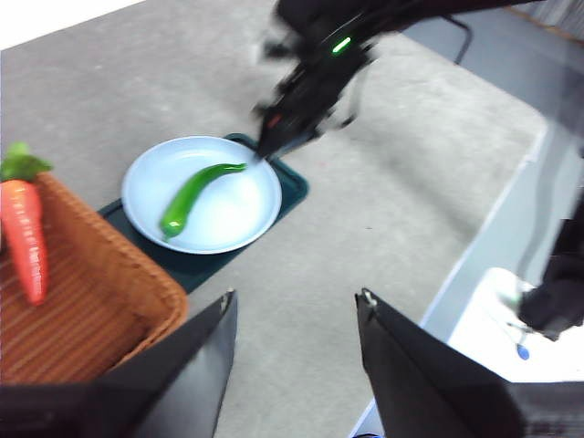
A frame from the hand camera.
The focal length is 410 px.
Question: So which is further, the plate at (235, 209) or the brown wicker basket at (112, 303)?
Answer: the plate

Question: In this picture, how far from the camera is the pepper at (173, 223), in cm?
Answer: ~50.6 cm

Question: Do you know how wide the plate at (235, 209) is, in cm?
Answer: ~20.8 cm

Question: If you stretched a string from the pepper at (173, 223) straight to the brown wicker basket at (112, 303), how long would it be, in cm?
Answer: ~11.3 cm

